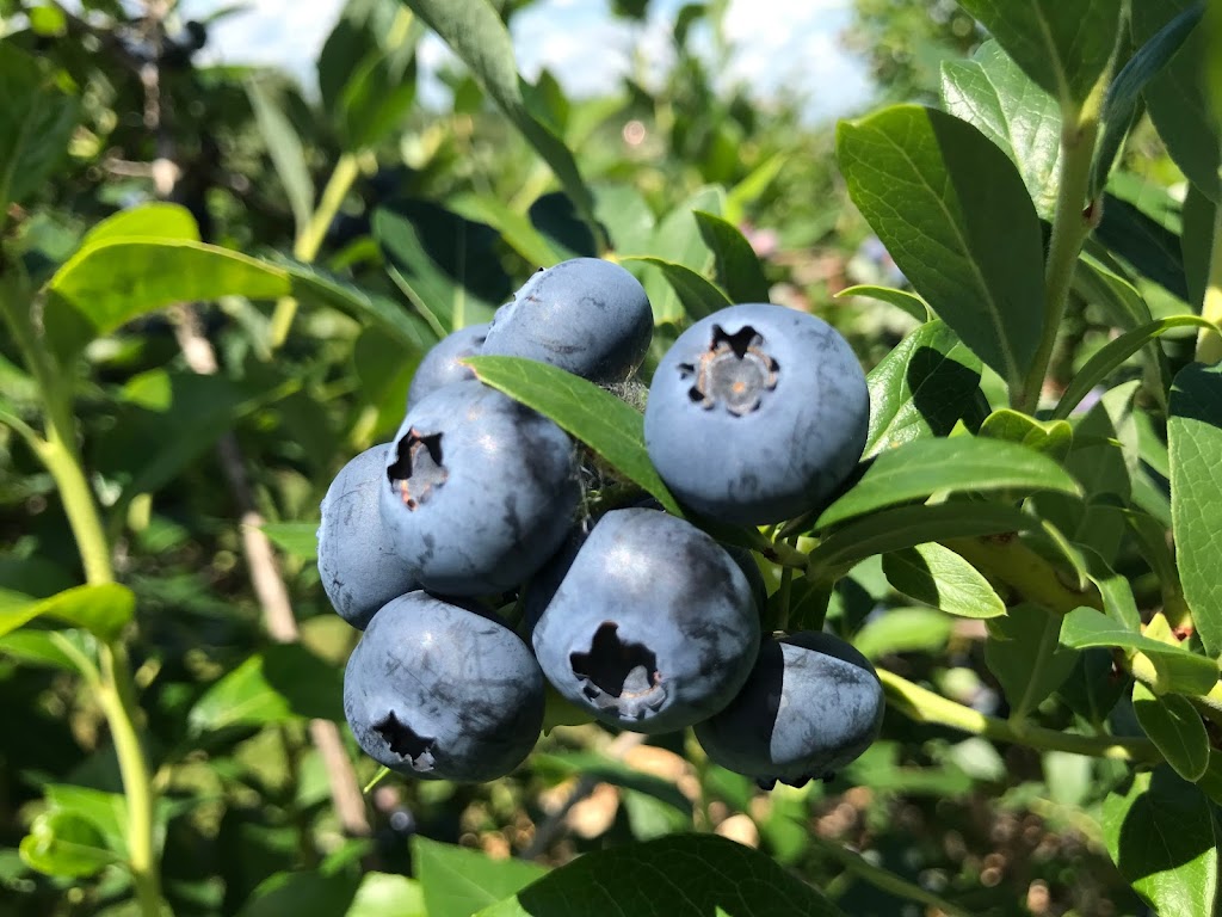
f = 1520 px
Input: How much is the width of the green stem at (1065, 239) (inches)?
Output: 0.1 in
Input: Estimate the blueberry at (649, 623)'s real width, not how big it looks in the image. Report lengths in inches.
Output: 0.6 in
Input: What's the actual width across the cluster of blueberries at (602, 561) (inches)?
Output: 1.6 in
